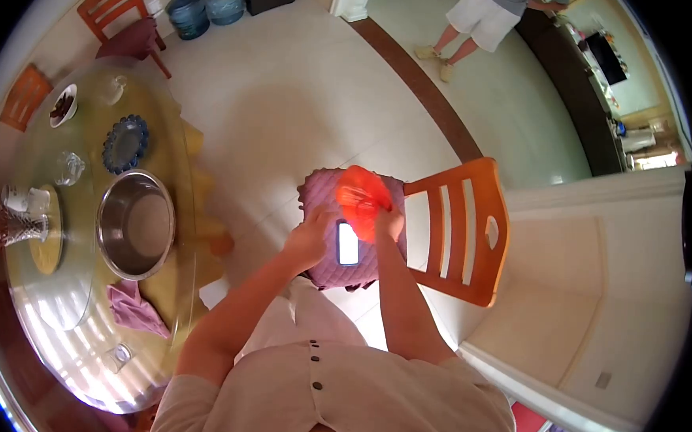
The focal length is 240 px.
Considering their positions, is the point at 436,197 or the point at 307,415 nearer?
the point at 307,415

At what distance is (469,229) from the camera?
68.6 centimetres

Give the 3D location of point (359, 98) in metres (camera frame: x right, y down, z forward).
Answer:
(0.088, -0.677, 1.285)

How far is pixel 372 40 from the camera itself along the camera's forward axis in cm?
143.5

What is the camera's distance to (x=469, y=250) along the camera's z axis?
0.680 metres

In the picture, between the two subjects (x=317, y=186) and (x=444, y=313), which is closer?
(x=317, y=186)

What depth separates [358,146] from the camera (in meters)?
1.278

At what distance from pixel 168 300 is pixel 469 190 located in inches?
36.16

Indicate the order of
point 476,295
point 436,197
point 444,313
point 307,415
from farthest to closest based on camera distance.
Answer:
point 444,313
point 436,197
point 476,295
point 307,415

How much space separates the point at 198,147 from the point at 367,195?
0.616 m

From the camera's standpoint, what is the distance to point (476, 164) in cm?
64.3

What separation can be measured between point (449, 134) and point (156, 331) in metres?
1.886

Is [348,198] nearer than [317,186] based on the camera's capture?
Yes

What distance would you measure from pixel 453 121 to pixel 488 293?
1364mm

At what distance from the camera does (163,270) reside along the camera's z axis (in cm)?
48.6

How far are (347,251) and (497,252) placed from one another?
52.7 centimetres

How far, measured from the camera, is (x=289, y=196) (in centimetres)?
126.1

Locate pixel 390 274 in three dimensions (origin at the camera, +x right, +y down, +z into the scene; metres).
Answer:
(0.091, 0.119, 0.480)

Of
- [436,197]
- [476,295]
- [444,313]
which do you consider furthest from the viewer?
[444,313]

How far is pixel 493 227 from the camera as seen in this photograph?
599 millimetres

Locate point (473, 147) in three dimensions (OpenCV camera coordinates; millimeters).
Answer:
(949, -514, 1575)

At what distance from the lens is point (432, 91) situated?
152.4cm

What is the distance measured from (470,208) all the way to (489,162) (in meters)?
0.158
